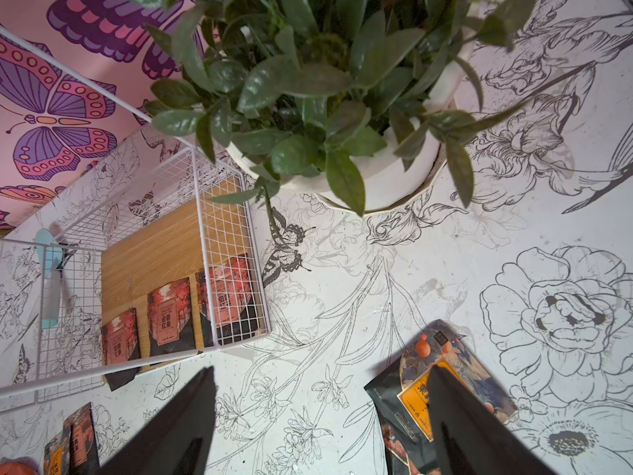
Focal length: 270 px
Give the up/down error between the gripper's forward axis and the potted plant, measured in the wrist camera view. (in millimetres)
89 mm up
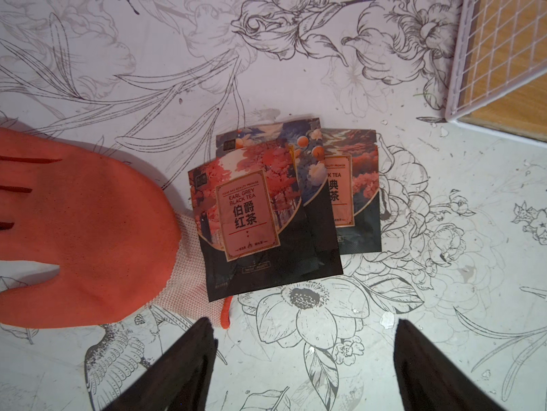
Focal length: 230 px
Give the up/down error between the gripper's forward axis and the orange glove at (84, 216), measured in the wrist camera view. (in millimetres)
9 mm up
